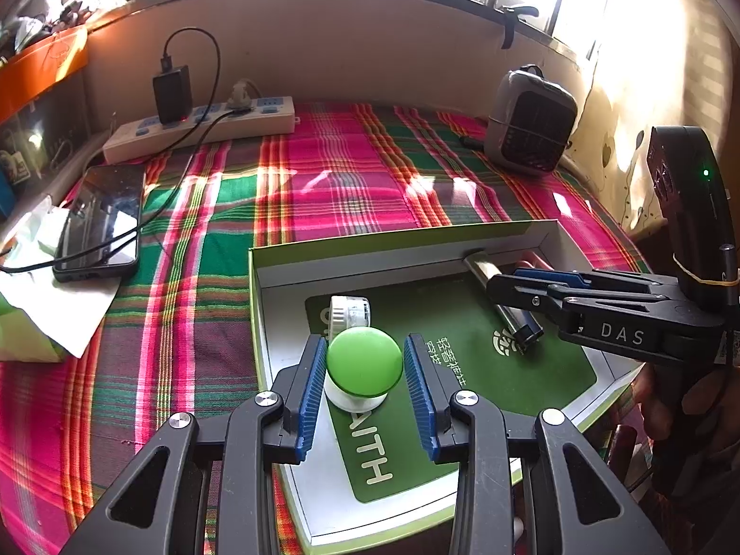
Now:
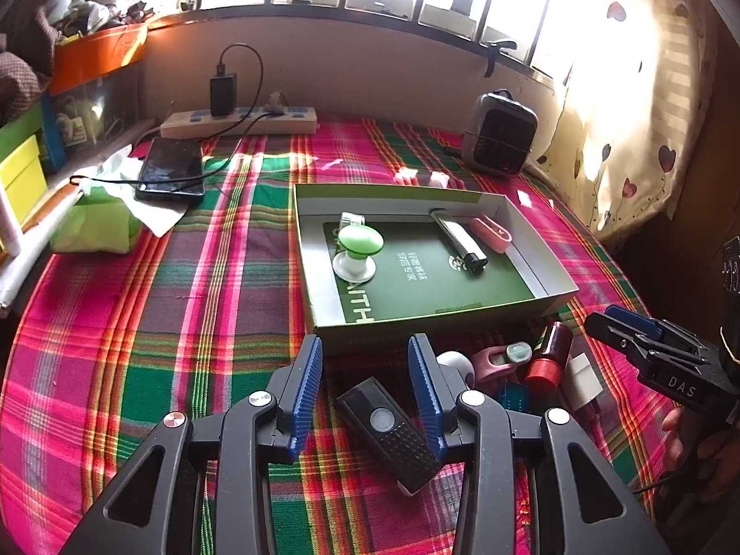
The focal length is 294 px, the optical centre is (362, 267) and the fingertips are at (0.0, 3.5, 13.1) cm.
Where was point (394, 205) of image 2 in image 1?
[411, 255]
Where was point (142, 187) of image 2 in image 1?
[59, 267]
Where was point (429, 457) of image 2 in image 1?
out of view
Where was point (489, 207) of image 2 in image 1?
[535, 235]
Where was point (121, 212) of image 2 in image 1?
[29, 321]
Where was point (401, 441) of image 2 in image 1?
out of view
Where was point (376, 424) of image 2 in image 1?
out of view
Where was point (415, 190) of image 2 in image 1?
[440, 231]
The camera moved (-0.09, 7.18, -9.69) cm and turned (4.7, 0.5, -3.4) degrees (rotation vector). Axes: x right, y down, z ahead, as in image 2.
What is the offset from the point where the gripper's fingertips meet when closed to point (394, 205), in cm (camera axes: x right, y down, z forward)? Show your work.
In image 1: (411, 255)
Lens distortion: small
Without the rotation = (411, 255) rotated by (-4.7, -0.5, 3.4) degrees = (408, 282)
Disparity in y = 282 − 205 = 77 px
Pixels from centre = 282 − 267 = 15 px
Depth = (focal length × move down − pixels from centre × move ahead) / disparity = (294 × 7.18 − 15 × (-9.69)) / 77 = (2110.92 − (-145.35)) / 77 = 2256.27 / 77 = 29.3 cm
Right of the camera = (x − centre x) × depth / focal length = (394 − 362) × 29.3 / 294 = 3.2 cm
Down from the camera = (y − centre y) × depth / focal length = (205 − 267) × 29.3 / 294 = -6.2 cm
Offset = (right, down, depth) − fingertips = (3.2, -6.2, 29.3) − (0.0, 3.5, 13.1) = (3.2, -9.7, 16.2) cm
Between the fingers? no
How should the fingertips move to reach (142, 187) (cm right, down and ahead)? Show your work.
In image 1: (59, 267)
Lens distortion: too large to triangulate
Estimated depth ≈ 21.4 cm
Right of the camera ≈ -21.0 cm
Down from the camera ≈ -7.6 cm
Offset = (right, down, depth) − fingertips = (-21.0, -7.6, 21.4) − (0.0, 3.5, 13.1) = (-21.0, -11.1, 8.3) cm
Between the fingers? no
